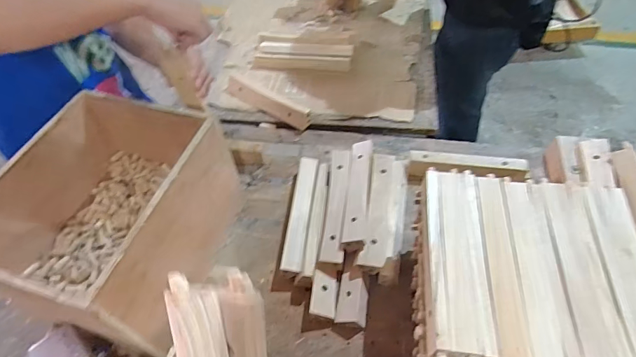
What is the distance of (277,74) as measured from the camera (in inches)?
40.16

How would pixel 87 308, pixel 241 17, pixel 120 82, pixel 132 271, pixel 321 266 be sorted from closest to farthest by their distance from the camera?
1. pixel 87 308
2. pixel 132 271
3. pixel 321 266
4. pixel 120 82
5. pixel 241 17

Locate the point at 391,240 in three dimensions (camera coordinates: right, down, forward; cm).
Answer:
(12.7, 10.8, 69.0)

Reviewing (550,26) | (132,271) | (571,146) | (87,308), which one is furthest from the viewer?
(550,26)

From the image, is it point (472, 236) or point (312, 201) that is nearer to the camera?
point (472, 236)

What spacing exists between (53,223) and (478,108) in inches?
46.75

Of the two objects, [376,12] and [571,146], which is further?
[376,12]

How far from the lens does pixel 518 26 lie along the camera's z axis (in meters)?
1.009

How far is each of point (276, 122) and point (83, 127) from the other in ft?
1.305

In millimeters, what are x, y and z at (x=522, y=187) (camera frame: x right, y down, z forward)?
(284, 13, 551)

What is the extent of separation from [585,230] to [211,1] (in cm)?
119.1

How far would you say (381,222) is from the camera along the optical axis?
70.2 cm

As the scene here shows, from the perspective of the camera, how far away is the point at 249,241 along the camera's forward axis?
2.487 feet

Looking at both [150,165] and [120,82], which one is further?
[120,82]

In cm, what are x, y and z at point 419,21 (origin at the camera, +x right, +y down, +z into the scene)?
(29.3, -45.3, 114.3)

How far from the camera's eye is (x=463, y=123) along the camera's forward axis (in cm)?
123.1

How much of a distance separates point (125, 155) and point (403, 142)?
56.8 centimetres

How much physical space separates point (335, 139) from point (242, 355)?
0.642 meters

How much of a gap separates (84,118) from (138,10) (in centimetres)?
23.7

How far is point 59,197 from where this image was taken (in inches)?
27.17

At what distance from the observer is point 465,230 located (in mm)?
520

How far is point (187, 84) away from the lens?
714 millimetres

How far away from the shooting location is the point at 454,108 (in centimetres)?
118.5
